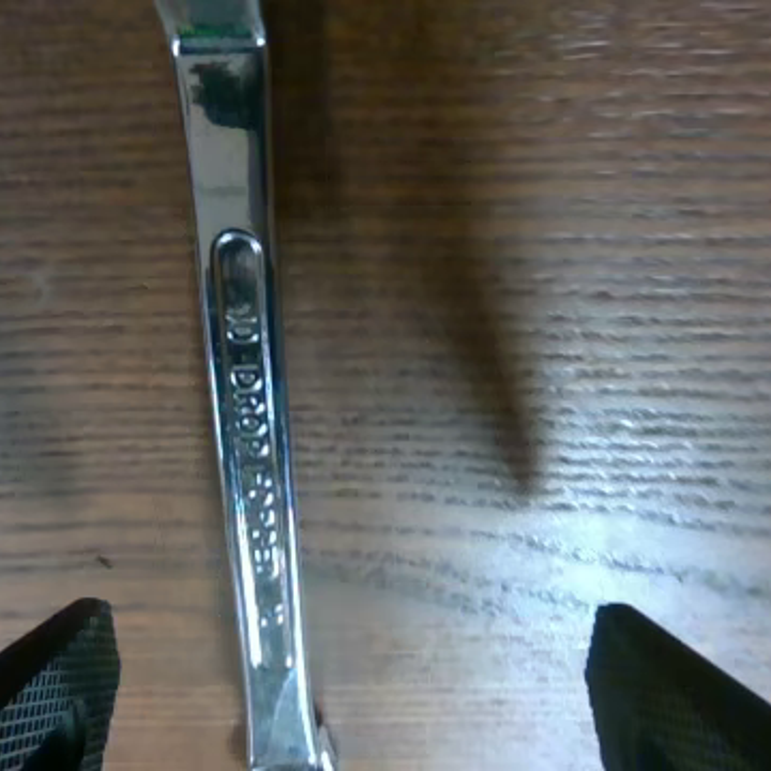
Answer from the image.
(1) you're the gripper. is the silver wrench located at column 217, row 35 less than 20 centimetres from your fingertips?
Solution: Yes.
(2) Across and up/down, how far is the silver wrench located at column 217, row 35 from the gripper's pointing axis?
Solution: Left: 1.5 centimetres, then up: 7.4 centimetres.
